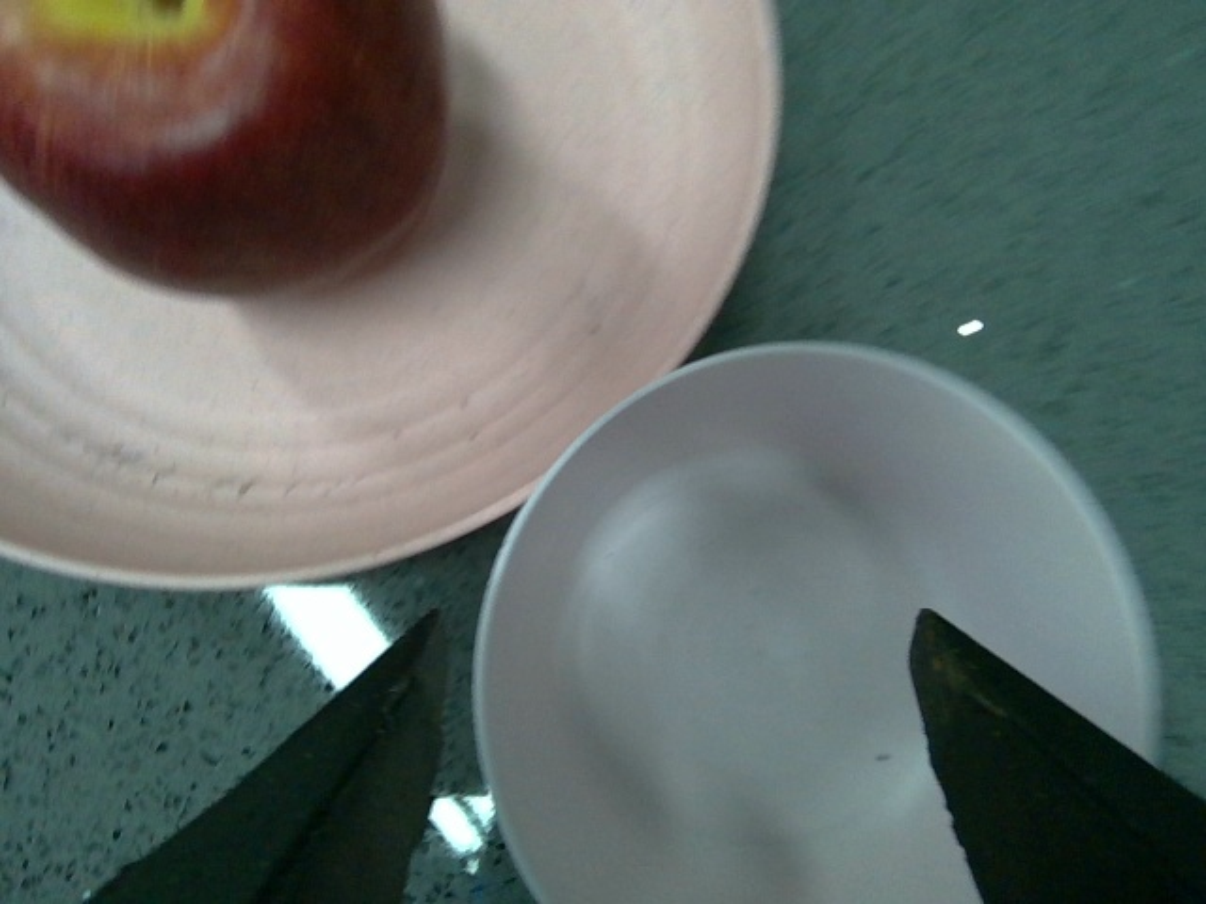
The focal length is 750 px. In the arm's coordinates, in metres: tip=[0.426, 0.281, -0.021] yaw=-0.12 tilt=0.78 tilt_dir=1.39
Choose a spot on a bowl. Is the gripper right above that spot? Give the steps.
Bowl: pixel (568, 492)
Where the gripper would land: (619, 640)
Gap right in the picture ≈ -0.013 m
Gap up in the picture ≈ 0.025 m
Picture right, in the arm's axes = (cos(yaw), sin(yaw)) = (cos(-0.12), sin(-0.12)) = (0.993, -0.120)
Picture up, in the arm's axes = (-sin(yaw), cos(yaw)) = (0.120, 0.993)
Move = gap right × picture right + gap up × picture up = -0.013 × (0.993, -0.120) + 0.025 × (0.120, 0.993) = (-0.010, 0.026) m
Goal = tip + move = (0.426, 0.281) + (-0.010, 0.026) = (0.416, 0.307) m
Distance to move = √((-0.010)² + 0.026²) = 0.028 m
Lined up (within 0.02 m)? 0.028 ≥ 0.02, so no
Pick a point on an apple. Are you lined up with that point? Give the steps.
Apple: pixel (225, 130)
Where the gripper would land: (619, 640)
Gap right in the picture ≈ -0.067 m
Gap up in the picture ≈ 0.072 m
Picture right, in the arm's axes = (cos(yaw), sin(yaw)) = (cos(-0.12), sin(-0.12)) = (0.993, -0.120)
Picture up, in the arm's axes = (-sin(yaw), cos(yaw)) = (0.120, 0.993)
Move = gap right × picture right + gap up × picture up = -0.067 × (0.993, -0.120) + 0.072 × (0.120, 0.993) = (-0.058, 0.080) m
Goal = tip + move = (0.426, 0.281) + (-0.058, 0.080) = (0.368, 0.361) m
Distance to move = √((-0.058)² + 0.080²) = 0.099 m
Lined up (within 0.02 m)? 0.099 ≥ 0.02, so no
